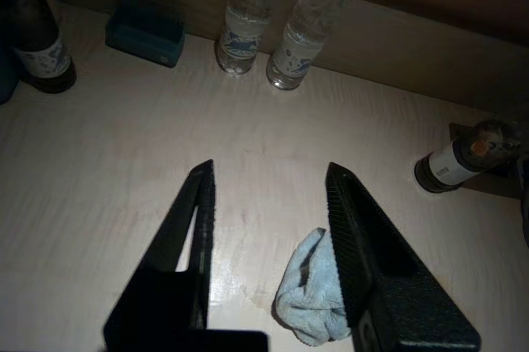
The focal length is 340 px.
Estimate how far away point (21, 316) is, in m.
0.395
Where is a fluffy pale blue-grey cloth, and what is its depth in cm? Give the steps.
Position in the image: (310, 304)
Endpoints: (297, 247), (318, 345)
Apparent span = √((318 - 297)² + (345 - 247)²) = 100 px
Real span ≈ 12.9 cm
Distance from the camera = focal length · real span / apparent span = 340 · 12.9 / 100 = 43.9 cm
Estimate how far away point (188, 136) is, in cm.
51.1
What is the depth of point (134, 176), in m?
0.476
